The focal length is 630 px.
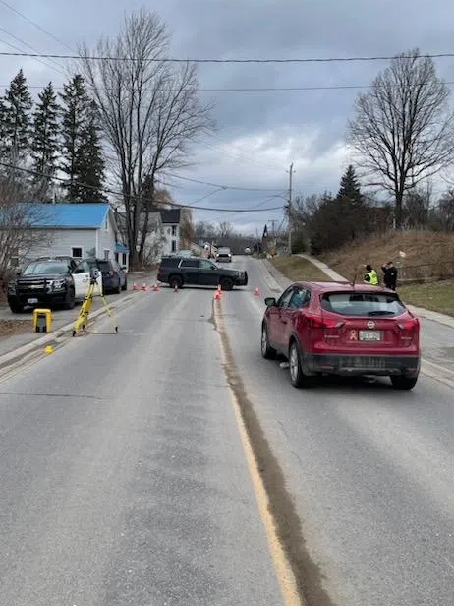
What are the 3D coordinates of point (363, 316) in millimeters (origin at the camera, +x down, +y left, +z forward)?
(181, -1891, 8760)

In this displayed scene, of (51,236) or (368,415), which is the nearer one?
(368,415)

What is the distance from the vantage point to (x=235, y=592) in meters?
3.39

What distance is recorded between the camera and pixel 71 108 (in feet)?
230

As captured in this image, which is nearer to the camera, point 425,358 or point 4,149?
point 425,358

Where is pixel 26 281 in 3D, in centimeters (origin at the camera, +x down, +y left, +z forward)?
(-69, 652, 2022)

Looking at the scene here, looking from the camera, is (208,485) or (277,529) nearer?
(277,529)

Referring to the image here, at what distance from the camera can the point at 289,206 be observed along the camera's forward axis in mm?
71115

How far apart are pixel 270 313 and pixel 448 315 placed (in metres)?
12.4

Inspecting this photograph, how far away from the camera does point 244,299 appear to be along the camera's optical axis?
1122 inches

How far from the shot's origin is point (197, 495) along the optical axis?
4783mm

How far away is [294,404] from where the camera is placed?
26.4ft

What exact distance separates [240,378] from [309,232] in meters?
58.3

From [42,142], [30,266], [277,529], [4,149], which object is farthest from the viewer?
[42,142]

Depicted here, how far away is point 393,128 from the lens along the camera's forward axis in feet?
190

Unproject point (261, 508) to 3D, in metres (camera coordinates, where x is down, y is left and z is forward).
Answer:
(1.47, -0.25, 4.59)

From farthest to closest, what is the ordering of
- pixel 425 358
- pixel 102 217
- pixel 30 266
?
pixel 102 217 > pixel 30 266 > pixel 425 358

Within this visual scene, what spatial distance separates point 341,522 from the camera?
4.35 metres

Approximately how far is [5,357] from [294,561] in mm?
8627

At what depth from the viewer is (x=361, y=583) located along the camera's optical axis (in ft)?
11.6

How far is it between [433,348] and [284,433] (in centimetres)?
822

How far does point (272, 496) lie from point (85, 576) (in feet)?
5.73

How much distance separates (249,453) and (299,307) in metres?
3.90
